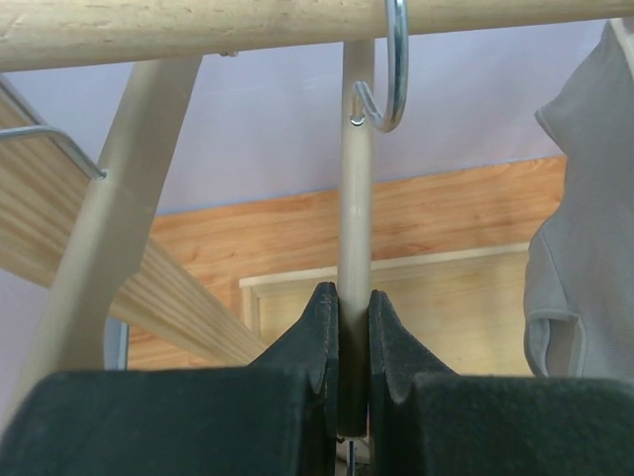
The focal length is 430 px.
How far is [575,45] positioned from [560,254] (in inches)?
15.37

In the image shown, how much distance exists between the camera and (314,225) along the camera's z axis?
70.1cm

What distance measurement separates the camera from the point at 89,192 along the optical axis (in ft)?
0.451

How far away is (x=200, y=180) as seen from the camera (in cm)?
67.7

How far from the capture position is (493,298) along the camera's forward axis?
61.2 centimetres

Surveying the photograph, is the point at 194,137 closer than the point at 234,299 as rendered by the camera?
Yes

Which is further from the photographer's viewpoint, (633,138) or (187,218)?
(187,218)

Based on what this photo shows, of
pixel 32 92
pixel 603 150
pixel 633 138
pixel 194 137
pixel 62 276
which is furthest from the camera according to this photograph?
pixel 194 137

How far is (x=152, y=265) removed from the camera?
24.0 centimetres

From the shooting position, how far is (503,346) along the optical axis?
0.578 meters

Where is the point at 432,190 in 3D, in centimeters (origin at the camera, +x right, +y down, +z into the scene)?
(19.7, -8.0, 71.4)

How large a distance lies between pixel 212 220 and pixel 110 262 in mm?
596

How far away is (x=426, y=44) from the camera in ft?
1.643

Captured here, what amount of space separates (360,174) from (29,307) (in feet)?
1.660

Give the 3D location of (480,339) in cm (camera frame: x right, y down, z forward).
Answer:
(23.3, 14.4, 58.5)

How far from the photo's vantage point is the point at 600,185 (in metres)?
0.238

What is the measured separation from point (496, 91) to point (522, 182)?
19.6 centimetres

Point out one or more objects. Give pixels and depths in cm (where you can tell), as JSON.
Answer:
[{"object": "round wooden rail", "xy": [181, 30], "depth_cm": 8.7}, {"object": "pale wooden hanger", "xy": [357, 188]}]
